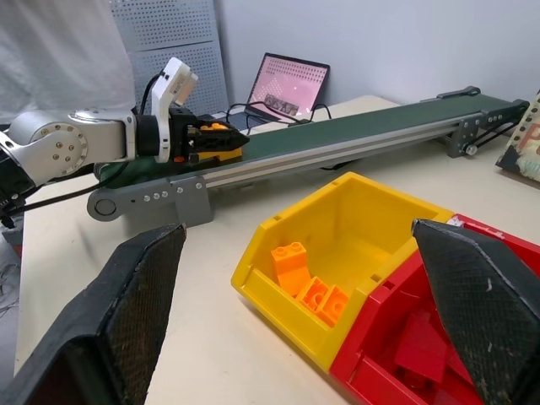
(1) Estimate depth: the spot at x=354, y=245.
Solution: 38.1 cm
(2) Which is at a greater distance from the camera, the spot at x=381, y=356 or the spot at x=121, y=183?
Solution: The spot at x=121, y=183
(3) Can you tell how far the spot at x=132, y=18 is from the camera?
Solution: 120.3 cm
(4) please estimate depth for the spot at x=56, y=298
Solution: 35.1 cm
